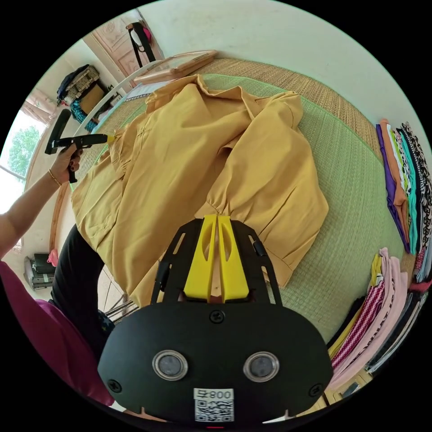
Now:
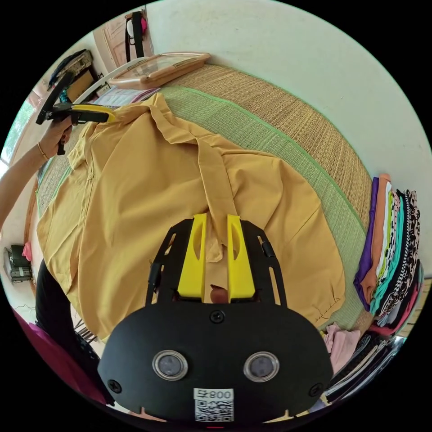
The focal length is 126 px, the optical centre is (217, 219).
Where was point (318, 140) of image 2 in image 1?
[318, 95]
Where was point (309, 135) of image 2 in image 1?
[310, 92]
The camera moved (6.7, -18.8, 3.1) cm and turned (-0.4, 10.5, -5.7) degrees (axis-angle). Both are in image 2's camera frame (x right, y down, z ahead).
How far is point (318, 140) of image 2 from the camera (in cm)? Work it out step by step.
In image 1: (318, 95)
Lens distortion: too large to triangulate
Estimated depth ≈ 26.4 cm
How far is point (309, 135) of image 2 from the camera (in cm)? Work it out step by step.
In image 1: (310, 92)
Lens distortion: too large to triangulate
Estimated depth ≈ 26.6 cm
